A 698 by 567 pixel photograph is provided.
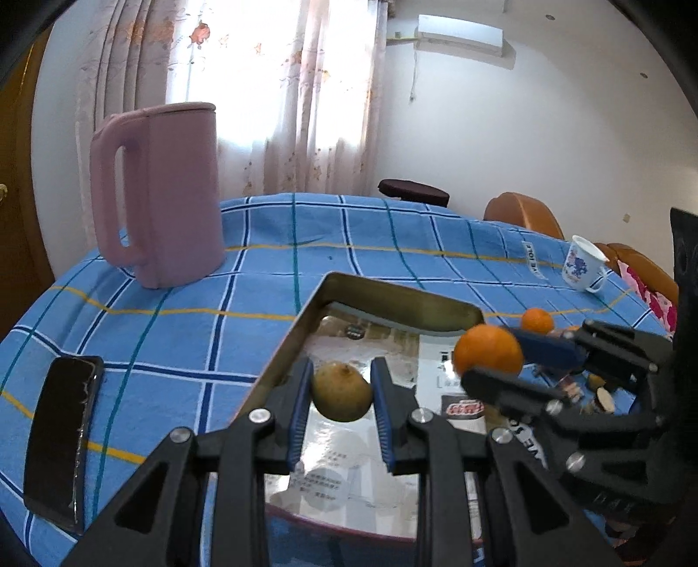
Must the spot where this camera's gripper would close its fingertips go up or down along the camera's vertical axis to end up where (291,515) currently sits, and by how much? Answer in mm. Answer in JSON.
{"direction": "down", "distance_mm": 53}

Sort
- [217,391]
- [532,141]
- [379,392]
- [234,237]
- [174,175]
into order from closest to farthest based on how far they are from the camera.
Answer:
[379,392] → [217,391] → [174,175] → [234,237] → [532,141]

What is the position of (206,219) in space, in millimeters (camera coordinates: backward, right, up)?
(-283, -162, 95)

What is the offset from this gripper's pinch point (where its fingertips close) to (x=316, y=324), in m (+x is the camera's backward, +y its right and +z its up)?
(-0.111, -0.023, 0.011)

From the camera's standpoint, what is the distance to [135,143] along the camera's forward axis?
17.3 cm

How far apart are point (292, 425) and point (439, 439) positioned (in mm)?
44

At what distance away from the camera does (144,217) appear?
0.221 metres

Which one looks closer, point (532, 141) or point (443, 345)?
point (443, 345)

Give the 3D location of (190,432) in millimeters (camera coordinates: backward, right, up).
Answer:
(-65, -46, -41)

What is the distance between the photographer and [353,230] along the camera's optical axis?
0.402 metres

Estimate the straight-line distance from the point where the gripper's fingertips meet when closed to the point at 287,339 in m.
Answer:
0.052

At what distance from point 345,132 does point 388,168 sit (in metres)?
0.722

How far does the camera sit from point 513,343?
11.3 centimetres

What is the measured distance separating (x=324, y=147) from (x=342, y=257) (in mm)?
1557

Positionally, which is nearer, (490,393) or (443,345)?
(490,393)

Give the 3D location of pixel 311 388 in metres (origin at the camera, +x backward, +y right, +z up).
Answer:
(-0.106, -0.012, -0.037)

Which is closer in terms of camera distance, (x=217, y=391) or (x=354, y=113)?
(x=217, y=391)

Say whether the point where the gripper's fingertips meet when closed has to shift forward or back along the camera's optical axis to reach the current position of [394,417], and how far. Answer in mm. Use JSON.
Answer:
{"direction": "back", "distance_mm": 53}

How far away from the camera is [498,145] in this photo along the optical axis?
72.36 inches

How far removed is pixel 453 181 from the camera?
2199mm

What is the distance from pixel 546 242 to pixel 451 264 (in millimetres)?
316

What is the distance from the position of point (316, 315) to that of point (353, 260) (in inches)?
5.87

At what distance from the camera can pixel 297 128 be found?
1.241 m

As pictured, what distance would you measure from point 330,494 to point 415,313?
0.570ft

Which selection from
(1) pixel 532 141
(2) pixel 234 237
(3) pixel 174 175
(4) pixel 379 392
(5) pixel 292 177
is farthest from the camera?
(1) pixel 532 141

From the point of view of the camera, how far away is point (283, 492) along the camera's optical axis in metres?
0.119

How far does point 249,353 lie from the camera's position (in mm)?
205
